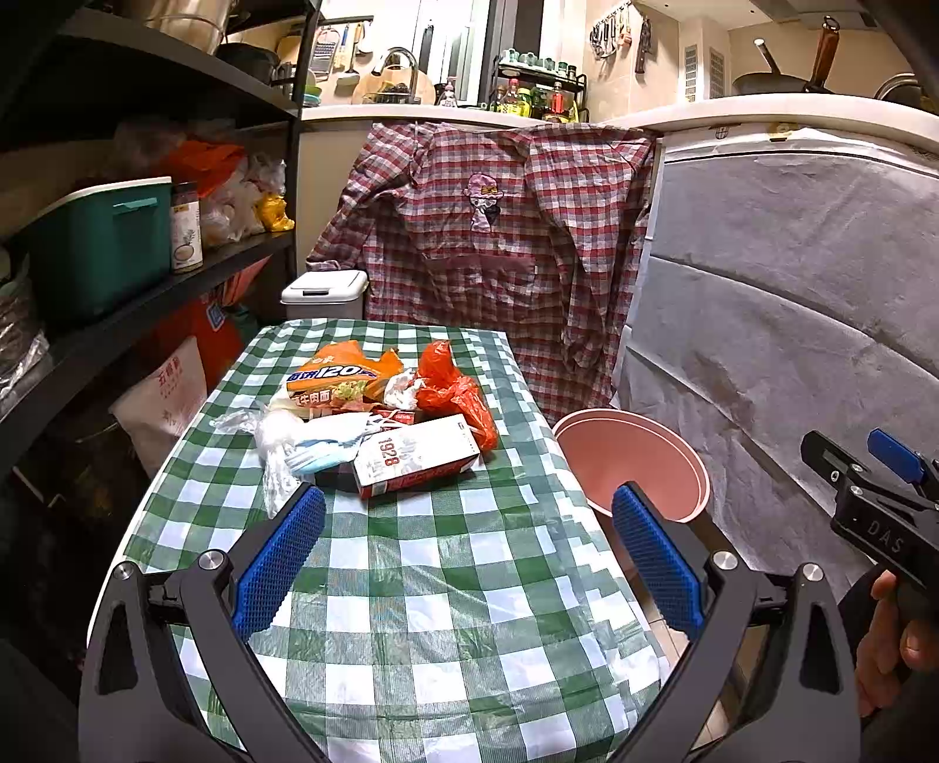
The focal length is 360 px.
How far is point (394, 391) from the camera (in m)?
0.39
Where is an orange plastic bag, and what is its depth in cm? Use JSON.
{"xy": [448, 393], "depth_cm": 40.7}
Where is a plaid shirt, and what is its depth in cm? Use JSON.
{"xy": [513, 231], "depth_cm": 82.7}
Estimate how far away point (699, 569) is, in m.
0.06
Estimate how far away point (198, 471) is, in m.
0.30
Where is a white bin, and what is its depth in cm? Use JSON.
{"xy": [321, 292], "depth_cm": 76.9}
